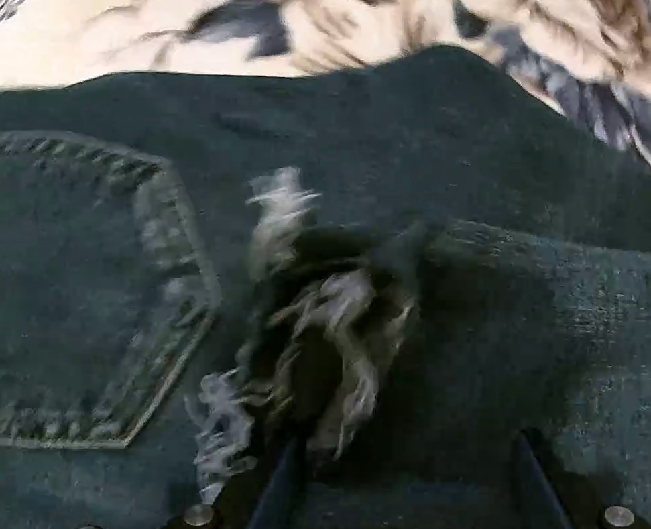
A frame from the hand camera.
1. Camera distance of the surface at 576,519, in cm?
5.7 cm
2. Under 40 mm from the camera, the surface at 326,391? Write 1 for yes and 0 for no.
0
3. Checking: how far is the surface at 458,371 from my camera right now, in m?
0.109 m
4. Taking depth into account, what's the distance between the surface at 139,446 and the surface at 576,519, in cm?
12.0 cm
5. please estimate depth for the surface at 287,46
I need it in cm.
18.8 cm
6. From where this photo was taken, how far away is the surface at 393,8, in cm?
20.2 cm
